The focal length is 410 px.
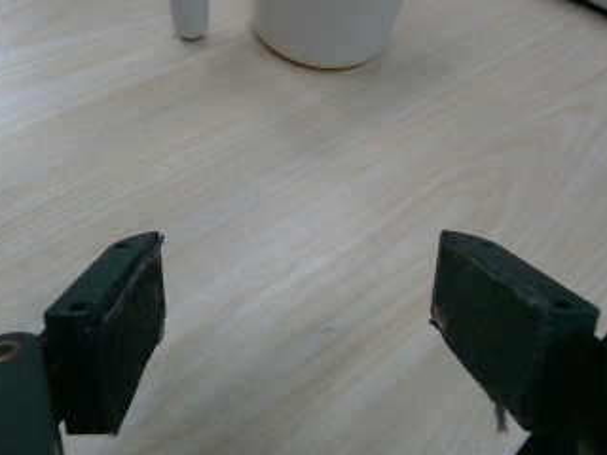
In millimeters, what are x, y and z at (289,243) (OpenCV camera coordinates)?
(-5, 6, 145)

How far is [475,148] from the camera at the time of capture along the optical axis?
18.8cm

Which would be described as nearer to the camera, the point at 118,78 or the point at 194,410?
the point at 194,410

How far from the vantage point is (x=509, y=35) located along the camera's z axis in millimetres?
247

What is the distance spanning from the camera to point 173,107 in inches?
6.71

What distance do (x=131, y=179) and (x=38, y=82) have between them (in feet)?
0.225

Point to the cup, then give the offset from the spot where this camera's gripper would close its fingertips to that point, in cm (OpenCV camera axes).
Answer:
(325,29), offset (1.0, -9.5, 6.8)

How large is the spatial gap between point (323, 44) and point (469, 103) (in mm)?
76

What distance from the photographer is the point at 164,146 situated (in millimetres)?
158

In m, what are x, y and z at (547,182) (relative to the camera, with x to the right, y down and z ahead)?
(0.103, -0.019, 0.184)

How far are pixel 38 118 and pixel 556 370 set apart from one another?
182 millimetres

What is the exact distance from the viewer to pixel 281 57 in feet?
0.660

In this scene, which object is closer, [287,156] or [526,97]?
[287,156]

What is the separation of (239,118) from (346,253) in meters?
0.074

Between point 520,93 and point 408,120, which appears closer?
point 408,120

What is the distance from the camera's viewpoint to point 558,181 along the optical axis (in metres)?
0.186

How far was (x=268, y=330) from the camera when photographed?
0.126 m

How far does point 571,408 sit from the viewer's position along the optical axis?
70 mm
